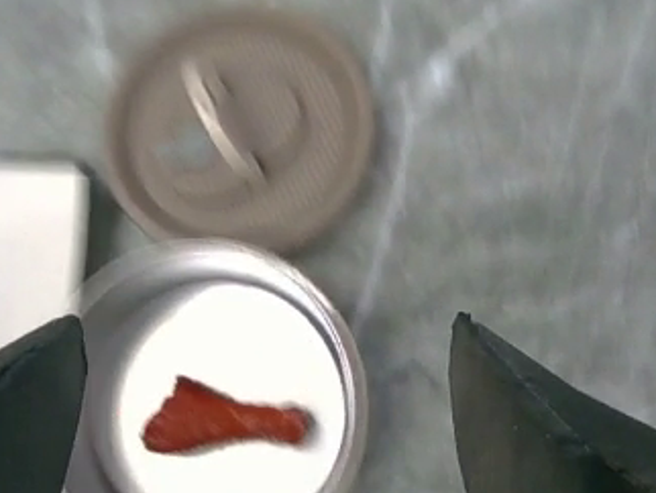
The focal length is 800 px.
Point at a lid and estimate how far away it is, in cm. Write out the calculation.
Pixel: (241, 123)
Opposite edges: (111, 110), (372, 142)
Size in the image = sqrt((372 - 111)^2 + (142 - 110)^2) = 263 px
Actual size ≈ 11.2 cm
Distance = focal length * actual size / size in the image = 800 * 11.2 / 263 = 34.1 cm
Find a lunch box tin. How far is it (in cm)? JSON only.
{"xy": [219, 314], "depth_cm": 31.9}
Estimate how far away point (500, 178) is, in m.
0.337
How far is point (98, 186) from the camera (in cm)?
35.2
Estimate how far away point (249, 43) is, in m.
0.358
